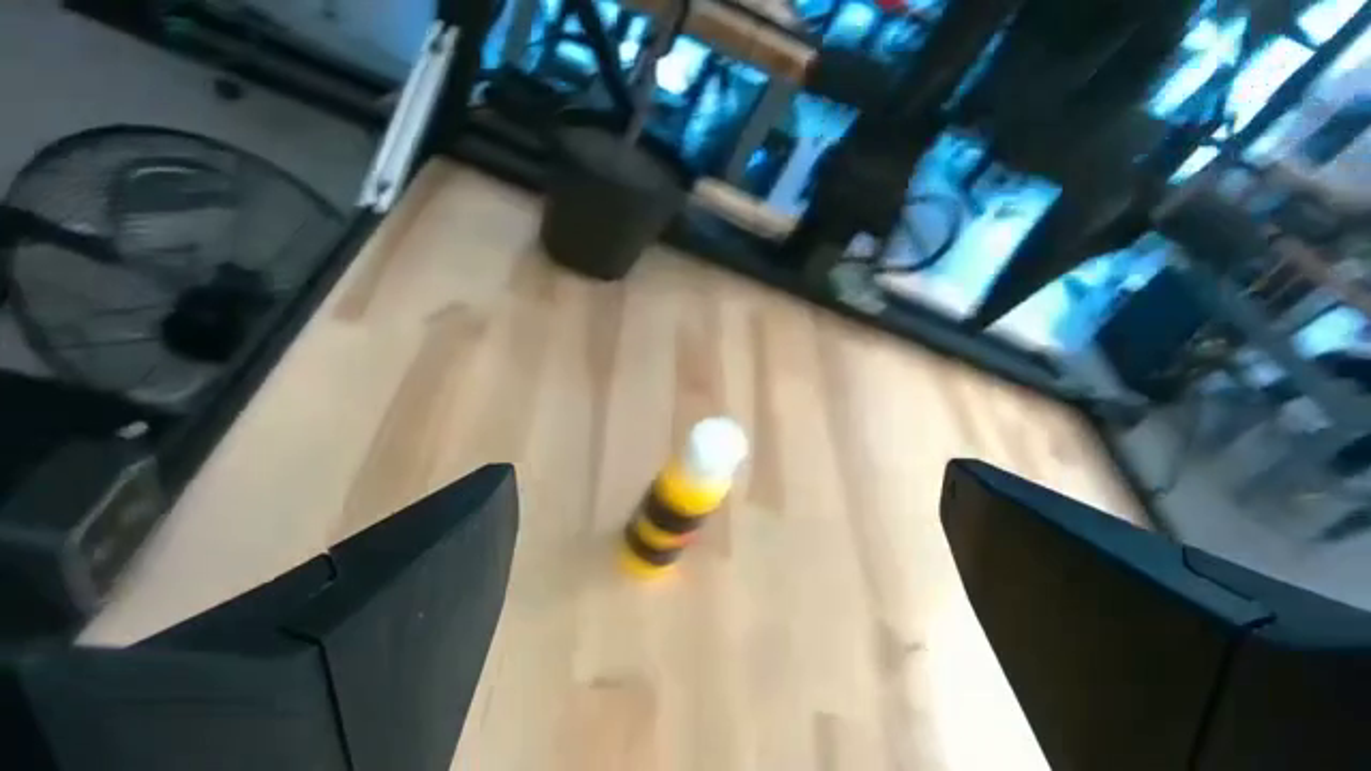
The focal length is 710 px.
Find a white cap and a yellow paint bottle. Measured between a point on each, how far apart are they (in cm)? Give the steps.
White cap: pixel (716, 446), depth ≈ 32.7 cm
Yellow paint bottle: pixel (692, 485), depth ≈ 33.0 cm
Gap across the image ≈ 2.1 cm
Depth gap = 33.0 − 32.7 = 0.3 cm
Total distance = √(gap across the image² + depth gap²) = √(2.1² + 0.3²) = 2.1 cm
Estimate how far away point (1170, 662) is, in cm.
6.9
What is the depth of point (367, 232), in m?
0.487
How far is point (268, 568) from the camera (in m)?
0.300
